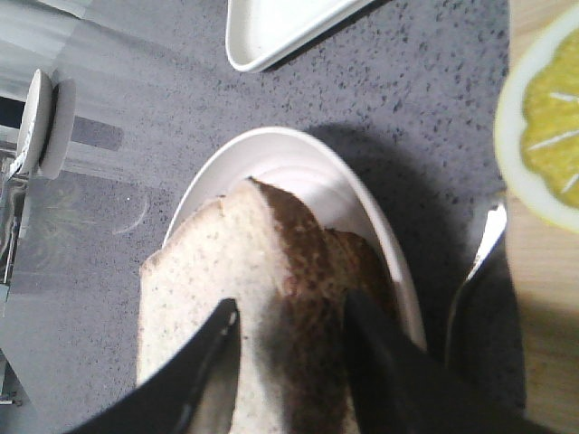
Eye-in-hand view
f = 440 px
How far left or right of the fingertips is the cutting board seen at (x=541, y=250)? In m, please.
right: 0.059 metres
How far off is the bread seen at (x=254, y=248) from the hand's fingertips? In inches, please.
~1.2 inches
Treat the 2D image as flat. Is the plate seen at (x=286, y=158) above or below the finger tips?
above
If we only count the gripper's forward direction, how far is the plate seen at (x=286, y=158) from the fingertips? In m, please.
~0.091 metres
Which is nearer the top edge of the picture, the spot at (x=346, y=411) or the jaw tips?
the jaw tips
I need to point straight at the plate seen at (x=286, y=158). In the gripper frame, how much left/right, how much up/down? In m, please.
left: 0.004 metres; up: 0.022 metres
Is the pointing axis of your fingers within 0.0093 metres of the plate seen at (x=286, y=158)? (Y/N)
N
